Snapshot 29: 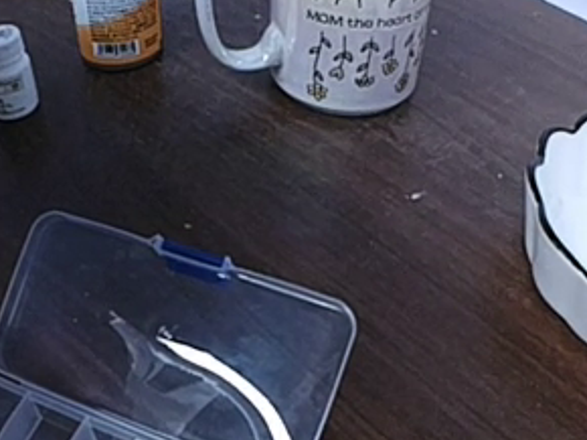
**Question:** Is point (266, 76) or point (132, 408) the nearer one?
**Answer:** point (132, 408)

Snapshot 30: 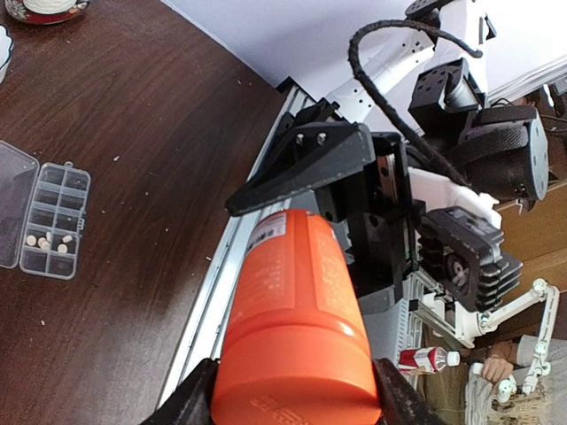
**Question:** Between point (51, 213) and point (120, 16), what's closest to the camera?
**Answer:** point (51, 213)

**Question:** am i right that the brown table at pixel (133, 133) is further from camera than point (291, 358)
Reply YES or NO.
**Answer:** YES

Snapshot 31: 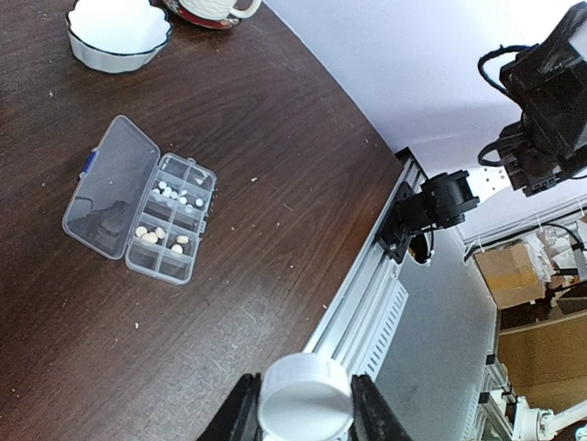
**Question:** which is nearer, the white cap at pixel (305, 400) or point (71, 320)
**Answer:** the white cap at pixel (305, 400)

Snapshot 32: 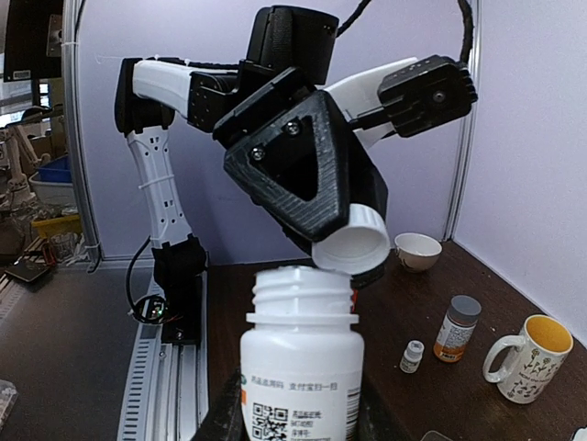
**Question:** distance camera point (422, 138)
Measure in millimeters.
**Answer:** approx. 785 mm

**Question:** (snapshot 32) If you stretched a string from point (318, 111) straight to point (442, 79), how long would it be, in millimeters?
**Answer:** approx. 72 mm

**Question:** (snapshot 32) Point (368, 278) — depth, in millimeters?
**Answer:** approx. 125 mm

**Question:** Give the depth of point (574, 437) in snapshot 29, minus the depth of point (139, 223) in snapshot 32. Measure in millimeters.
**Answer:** -434 mm

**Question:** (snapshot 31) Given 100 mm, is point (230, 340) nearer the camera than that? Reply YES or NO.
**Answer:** NO

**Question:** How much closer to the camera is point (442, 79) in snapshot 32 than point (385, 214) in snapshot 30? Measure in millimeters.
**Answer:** 28 mm

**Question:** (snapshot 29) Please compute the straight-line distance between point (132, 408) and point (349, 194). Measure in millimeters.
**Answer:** approx. 153 mm

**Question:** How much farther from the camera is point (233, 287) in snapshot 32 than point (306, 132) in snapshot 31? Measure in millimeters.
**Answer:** 152 mm

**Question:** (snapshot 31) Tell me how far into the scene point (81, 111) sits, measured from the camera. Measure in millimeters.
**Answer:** approx. 262 mm

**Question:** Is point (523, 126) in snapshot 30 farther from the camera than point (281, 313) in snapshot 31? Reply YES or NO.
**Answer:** NO

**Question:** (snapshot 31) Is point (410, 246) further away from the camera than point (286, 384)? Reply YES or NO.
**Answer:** YES

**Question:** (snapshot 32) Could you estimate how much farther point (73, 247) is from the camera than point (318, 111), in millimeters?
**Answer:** approx. 552 mm

